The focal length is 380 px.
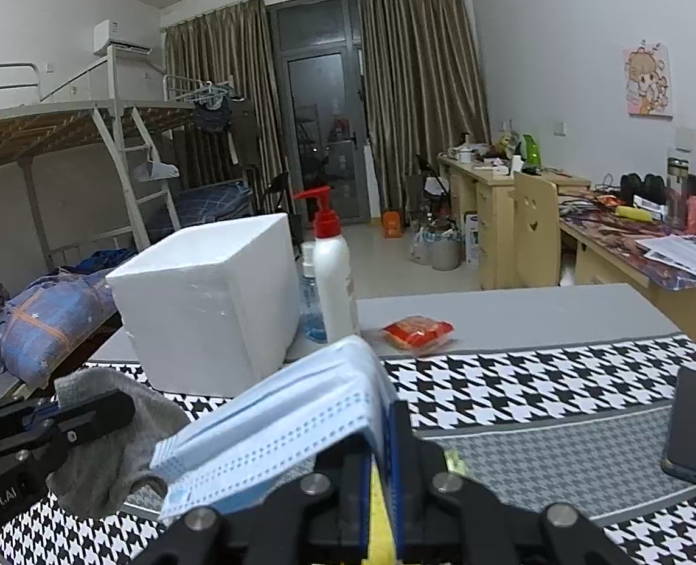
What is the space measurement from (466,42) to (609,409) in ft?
12.869

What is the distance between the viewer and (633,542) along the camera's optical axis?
0.154m

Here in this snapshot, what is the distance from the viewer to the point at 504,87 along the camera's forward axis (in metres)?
2.678

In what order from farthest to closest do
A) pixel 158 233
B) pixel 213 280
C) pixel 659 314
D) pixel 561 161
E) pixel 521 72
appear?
pixel 158 233 > pixel 521 72 > pixel 561 161 > pixel 659 314 > pixel 213 280

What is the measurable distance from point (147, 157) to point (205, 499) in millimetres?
2280

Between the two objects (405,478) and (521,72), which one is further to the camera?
(521,72)

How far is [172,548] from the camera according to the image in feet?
0.171

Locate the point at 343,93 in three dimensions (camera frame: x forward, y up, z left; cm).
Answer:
(362.2, 201.3, 8.1)

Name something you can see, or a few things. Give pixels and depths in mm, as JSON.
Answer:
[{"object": "blue face mask", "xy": [281, 429], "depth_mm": 100}]

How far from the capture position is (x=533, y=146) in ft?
7.316

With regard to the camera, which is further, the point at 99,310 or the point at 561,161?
the point at 561,161

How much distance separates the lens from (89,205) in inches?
99.11

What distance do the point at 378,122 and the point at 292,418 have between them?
3826 millimetres

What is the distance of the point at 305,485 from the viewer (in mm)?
75

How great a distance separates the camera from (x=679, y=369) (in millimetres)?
283

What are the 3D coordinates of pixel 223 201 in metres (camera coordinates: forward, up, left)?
(3.324, 0.769, 1.172)

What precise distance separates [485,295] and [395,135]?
3375 mm

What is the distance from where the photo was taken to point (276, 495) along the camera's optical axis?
0.071 metres
